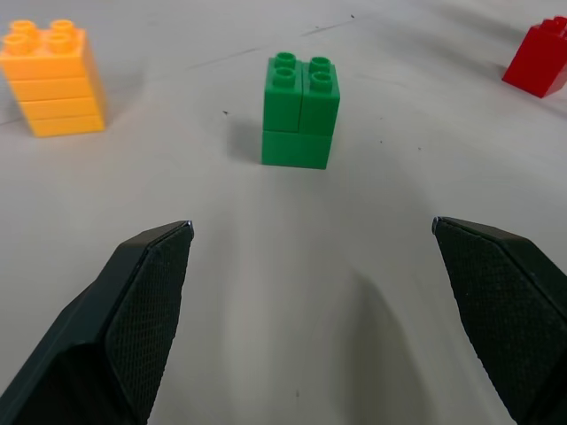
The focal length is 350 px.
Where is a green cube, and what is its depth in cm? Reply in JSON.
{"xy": [284, 80], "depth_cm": 14.3}
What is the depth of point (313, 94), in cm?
14.3
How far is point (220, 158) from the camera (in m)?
0.18
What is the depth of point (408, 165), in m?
0.18
